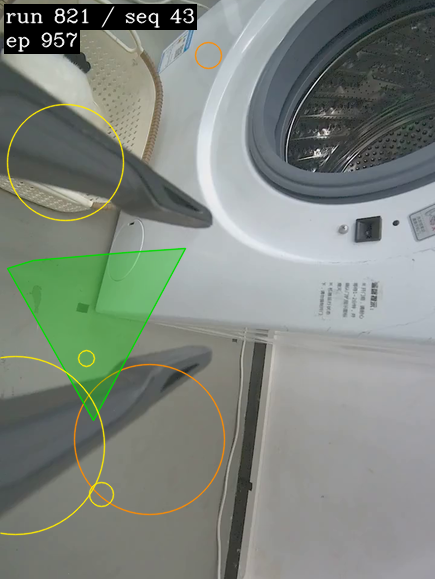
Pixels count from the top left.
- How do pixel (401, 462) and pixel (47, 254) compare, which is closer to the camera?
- Pixel (47, 254).
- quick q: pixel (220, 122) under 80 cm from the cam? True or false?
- True.
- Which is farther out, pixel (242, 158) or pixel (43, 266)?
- Pixel (43, 266).
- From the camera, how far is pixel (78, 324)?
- 55.3 cm.
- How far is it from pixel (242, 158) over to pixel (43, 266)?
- 38.6 cm.
